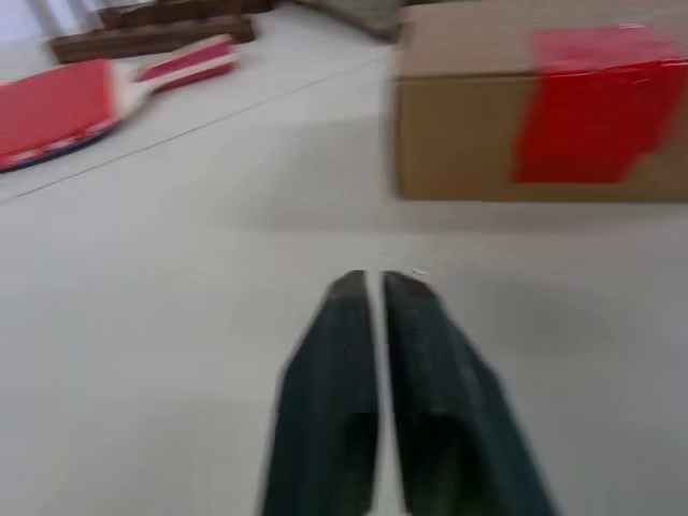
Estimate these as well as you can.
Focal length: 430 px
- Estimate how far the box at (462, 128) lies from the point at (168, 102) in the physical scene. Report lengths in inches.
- 10.3 in
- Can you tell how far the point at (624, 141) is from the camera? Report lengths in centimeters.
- 16.7 cm
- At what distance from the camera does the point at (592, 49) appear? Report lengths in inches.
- 6.4 in
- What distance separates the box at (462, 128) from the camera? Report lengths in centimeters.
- 17.4 cm
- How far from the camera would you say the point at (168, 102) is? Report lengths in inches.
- 13.3 in
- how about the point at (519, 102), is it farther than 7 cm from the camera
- yep
